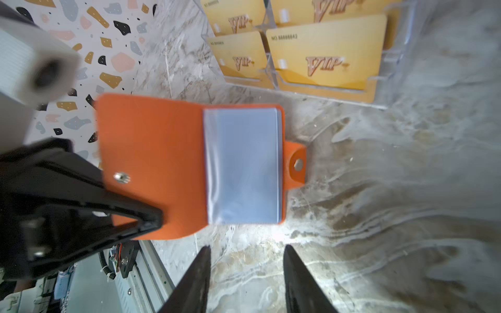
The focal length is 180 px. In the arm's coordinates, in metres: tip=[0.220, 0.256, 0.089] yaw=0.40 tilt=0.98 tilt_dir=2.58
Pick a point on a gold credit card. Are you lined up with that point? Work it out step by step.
Gold credit card: pixel (233, 16)
Spot straight below the gripper: (301, 238)
Gap right in the picture ~ -0.025 m
Gap up in the picture ~ 0.193 m
Picture right, in the arm's axes = (cos(yaw), sin(yaw)) = (cos(0.40), sin(0.40)) = (0.921, 0.389)
Picture up, in the arm's axes = (-sin(yaw), cos(yaw)) = (-0.389, 0.921)
Move = gap right * picture right + gap up * picture up = -0.025 * (0.921, 0.389) + 0.193 * (-0.389, 0.921) = (-0.098, 0.168) m
New position = tip + move = (0.220, 0.256) + (-0.098, 0.168) = (0.122, 0.424) m
Distance to move = sqrt((-0.098)**2 + 0.168**2) = 0.194 m
Lined up (within 0.02 m)? 0.194 >= 0.02, so no
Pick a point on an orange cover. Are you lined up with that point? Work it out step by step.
Orange cover: pixel (150, 131)
Spot straight below the gripper: (301, 238)
Gap right in the picture ~ -0.054 m
Gap up in the picture ~ 0.071 m
Picture right, in the arm's axes = (cos(yaw), sin(yaw)) = (cos(0.40), sin(0.40)) = (0.921, 0.389)
Picture up, in the arm's axes = (-sin(yaw), cos(yaw)) = (-0.389, 0.921)
Move = gap right * picture right + gap up * picture up = -0.054 * (0.921, 0.389) + 0.071 * (-0.389, 0.921) = (-0.077, 0.044) m
New position = tip + move = (0.220, 0.256) + (-0.077, 0.044) = (0.143, 0.300) m
Distance to move = sqrt((-0.077)**2 + 0.044**2) = 0.089 m
Lined up (within 0.02 m)? 0.089 >= 0.02, so no
